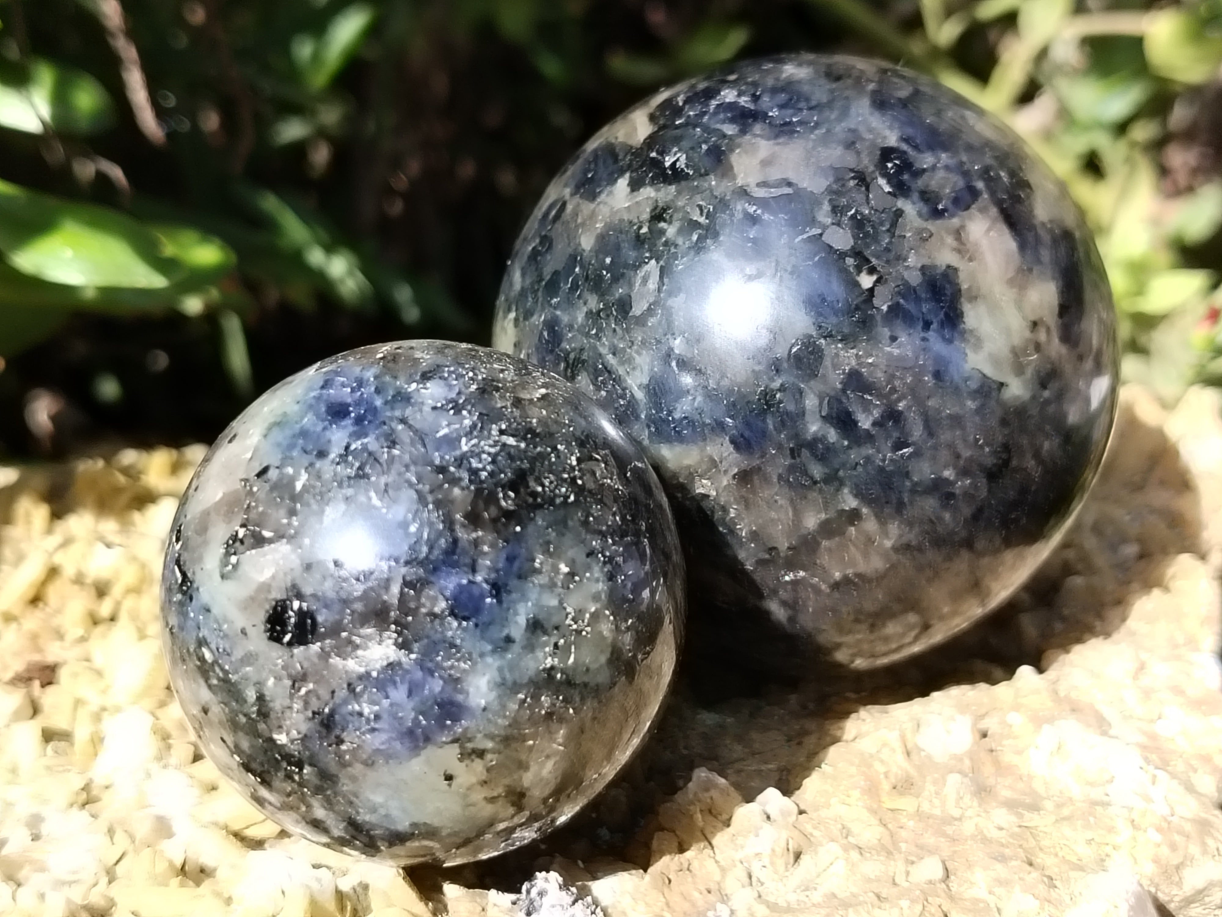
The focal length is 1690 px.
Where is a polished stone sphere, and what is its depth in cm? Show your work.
Position in the image: (831, 344)
Opposite edges: (641, 104), (1012, 588)
Size in pixels = sqrt((1012 - 641)^2 + (588 - 104)^2) = 610 px
Physical size: about 5.9 cm
Depth = focal length * physical size / size in pixels = 1690 * 5.9 / 610 = 16.3 cm
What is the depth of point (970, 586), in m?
0.167
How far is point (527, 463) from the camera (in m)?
0.152
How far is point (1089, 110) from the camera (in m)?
0.218
